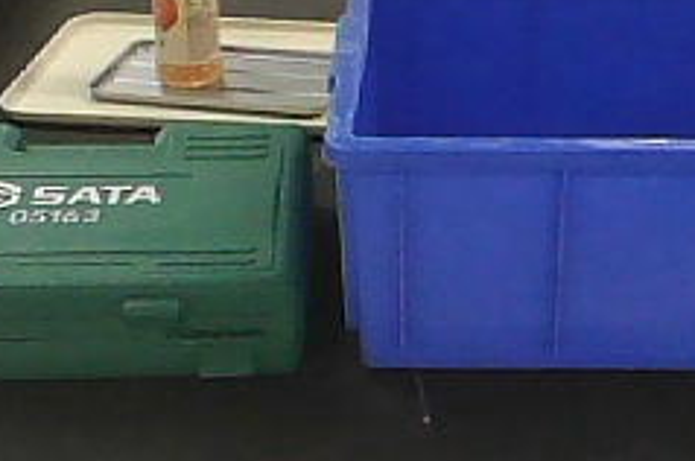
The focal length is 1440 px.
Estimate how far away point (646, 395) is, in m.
0.939
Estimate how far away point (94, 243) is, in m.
0.968
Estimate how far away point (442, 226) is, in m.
0.900
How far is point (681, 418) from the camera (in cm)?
93.0
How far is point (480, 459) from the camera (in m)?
0.923
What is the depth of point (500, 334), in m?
0.931
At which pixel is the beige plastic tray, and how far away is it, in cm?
(54, 68), 141.2 cm
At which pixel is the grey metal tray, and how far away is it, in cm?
(273, 80), 139.4 cm
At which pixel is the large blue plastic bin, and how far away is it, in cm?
(562, 170), 86.9 cm
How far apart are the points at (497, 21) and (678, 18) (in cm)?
14.6
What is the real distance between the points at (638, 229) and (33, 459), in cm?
41.4
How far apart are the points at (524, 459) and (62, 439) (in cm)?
29.9
